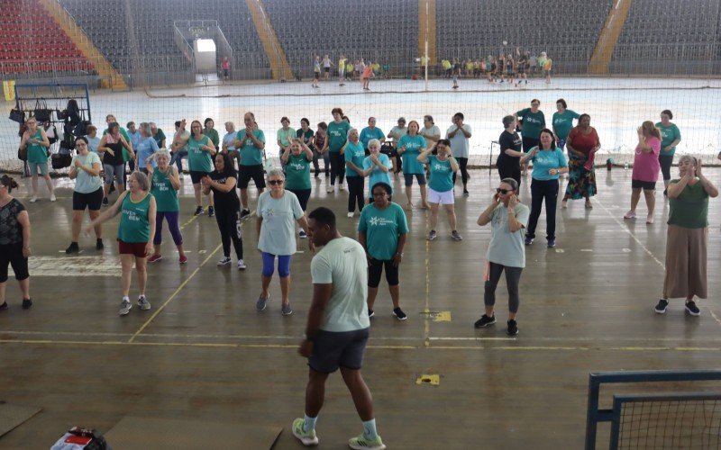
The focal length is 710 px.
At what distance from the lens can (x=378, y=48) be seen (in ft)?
122

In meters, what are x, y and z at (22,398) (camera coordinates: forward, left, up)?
(6.00, 2.85, -1.47)

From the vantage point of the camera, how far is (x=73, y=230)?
10.3 m

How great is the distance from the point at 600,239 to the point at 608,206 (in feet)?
7.42

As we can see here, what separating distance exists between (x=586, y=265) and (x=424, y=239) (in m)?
2.42

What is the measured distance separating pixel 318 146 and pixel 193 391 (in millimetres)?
8902

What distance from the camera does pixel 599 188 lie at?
14.1 m

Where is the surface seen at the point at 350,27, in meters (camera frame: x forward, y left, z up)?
(37.09, 0.54, 10.33)

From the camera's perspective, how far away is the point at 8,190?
804 cm

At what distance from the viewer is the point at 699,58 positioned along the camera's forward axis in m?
35.5

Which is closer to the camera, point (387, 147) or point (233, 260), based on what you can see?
point (233, 260)

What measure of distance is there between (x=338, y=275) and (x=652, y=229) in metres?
7.74

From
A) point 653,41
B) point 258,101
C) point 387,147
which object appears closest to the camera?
point 387,147

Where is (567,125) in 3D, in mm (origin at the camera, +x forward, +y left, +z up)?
(13961, -4067, 1958)

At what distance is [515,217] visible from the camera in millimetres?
6852

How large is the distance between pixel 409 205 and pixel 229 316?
5468 millimetres

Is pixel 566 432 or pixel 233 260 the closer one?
pixel 566 432

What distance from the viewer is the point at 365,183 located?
1547 centimetres

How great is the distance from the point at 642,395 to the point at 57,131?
15033mm

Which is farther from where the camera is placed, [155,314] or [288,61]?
[288,61]

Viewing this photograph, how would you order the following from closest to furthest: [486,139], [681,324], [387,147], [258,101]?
[681,324]
[387,147]
[486,139]
[258,101]

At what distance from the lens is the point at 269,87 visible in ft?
107

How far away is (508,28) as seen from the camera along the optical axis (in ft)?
123
